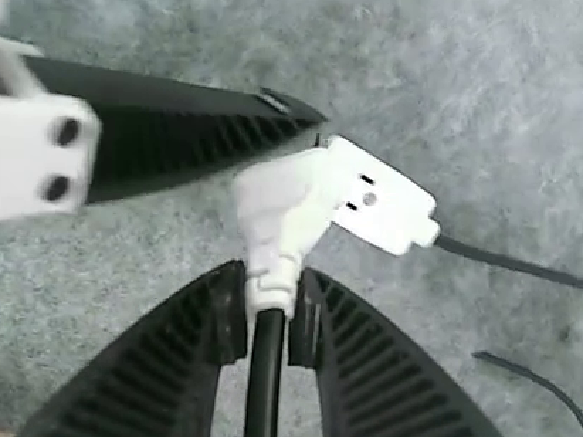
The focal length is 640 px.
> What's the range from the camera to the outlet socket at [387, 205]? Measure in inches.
9.9 inches.
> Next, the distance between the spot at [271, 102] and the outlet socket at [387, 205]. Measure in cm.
11.6 centimetres.
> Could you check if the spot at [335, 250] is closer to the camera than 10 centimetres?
No.
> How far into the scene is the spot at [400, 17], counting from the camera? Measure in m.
0.254 metres.
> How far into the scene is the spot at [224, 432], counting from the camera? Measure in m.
0.287 metres.
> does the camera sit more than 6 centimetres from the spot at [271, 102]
Yes.
